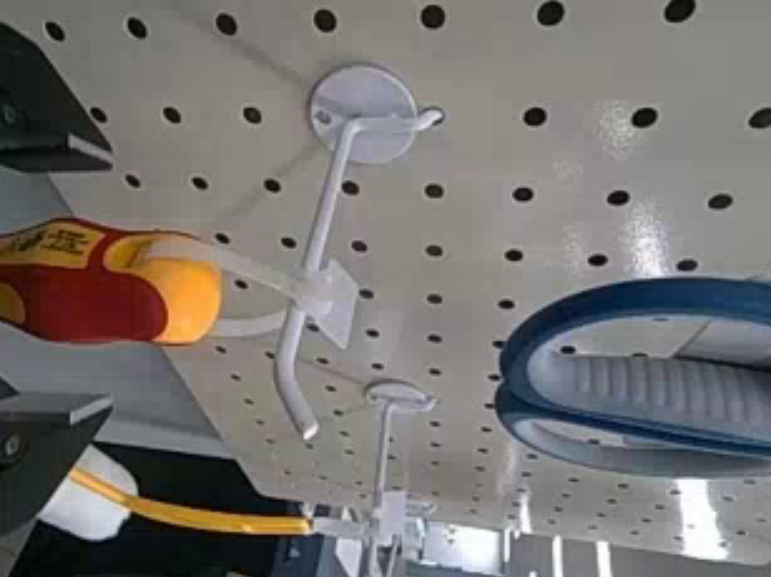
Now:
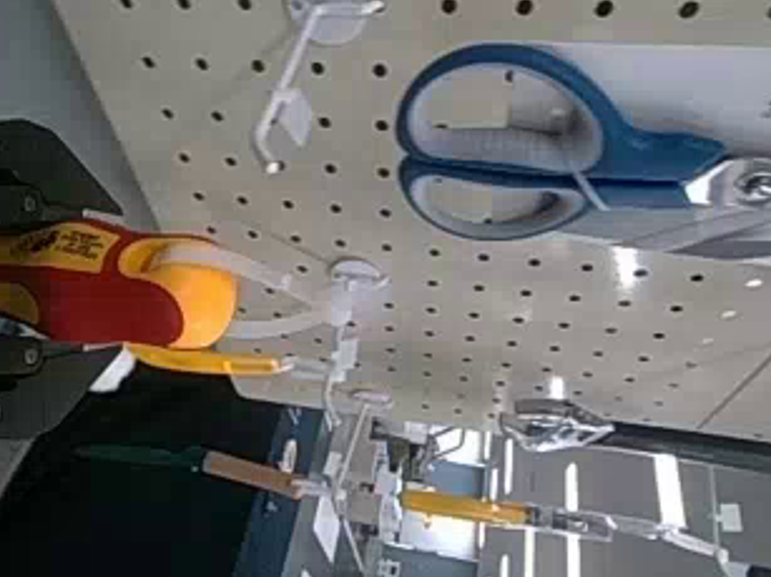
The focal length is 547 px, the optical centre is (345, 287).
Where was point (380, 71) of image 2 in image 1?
[434, 192]
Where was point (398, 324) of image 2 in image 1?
[445, 441]
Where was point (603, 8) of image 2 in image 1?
[762, 118]
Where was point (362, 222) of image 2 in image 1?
[406, 346]
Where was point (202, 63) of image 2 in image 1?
[200, 183]
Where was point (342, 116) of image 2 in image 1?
[384, 240]
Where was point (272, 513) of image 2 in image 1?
[295, 558]
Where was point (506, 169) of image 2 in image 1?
[687, 432]
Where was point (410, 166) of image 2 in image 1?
[521, 407]
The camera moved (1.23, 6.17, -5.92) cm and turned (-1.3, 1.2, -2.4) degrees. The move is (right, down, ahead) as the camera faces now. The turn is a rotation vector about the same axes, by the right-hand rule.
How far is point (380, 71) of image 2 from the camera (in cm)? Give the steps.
Same point in image 1: (434, 192)
Lens distortion: small
Without the rotation = (434, 192) rotated by (1.3, -1.2, 2.4) degrees = (427, 183)
Parallax in y = 183 - 71 = 112 px
Pixels from centre = 183 - 287 = -104 px
Depth = (focal length * move down - pixels from centre * move ahead) / parallax = (547 * 6.17 - (-104) * (-5.92)) / 112 = (3374.99 - 615.68) / 112 = 2759.31 / 112 = 24.6 cm
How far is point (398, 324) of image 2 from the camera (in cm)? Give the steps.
Same point in image 1: (445, 441)
Lens distortion: small
Without the rotation = (445, 441) rotated by (1.3, -1.2, 2.4) degrees = (426, 431)
Parallax in y = 431 - 324 = 107 px
Pixels from centre = 431 - 287 = 144 px
Depth = (focal length * move down - pixels from centre * move ahead) / parallax = (547 * 6.17 - 144 * (-5.92)) / 107 = (3374.99 - (-852.48)) / 107 = 4227.47 / 107 = 39.5 cm
